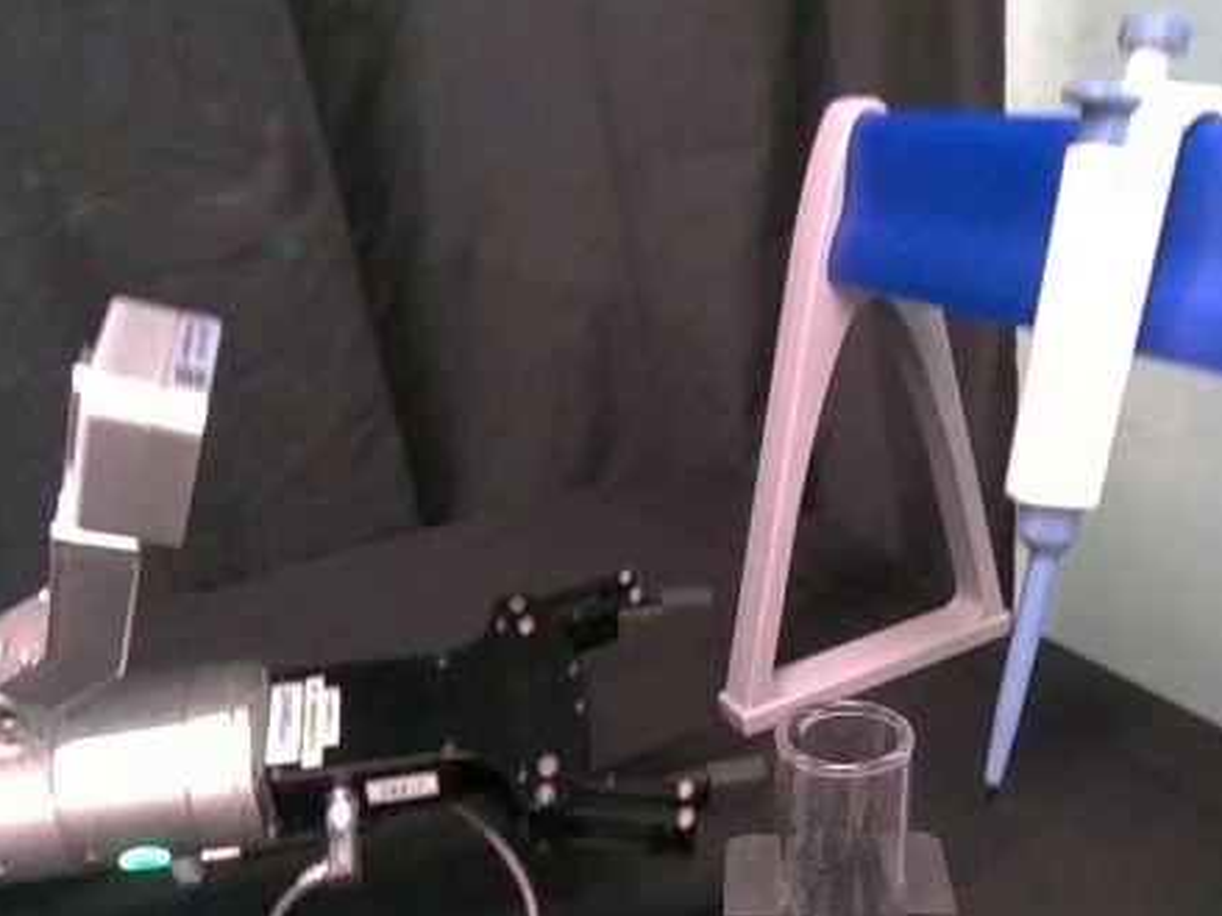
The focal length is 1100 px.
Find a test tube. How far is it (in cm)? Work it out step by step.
Position in the image: (842, 750)
Endpoints: (787, 898), (904, 897)
Size in the image = √((904 − 787)² + (898 − 897)²) = 117 px
True size ≈ 1.5 cm
Depth = focal length × true size ÷ size in the image = 1100 × 1.5 ÷ 117 = 14.1 cm
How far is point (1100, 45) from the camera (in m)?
0.77
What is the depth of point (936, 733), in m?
0.51
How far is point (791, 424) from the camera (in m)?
0.47
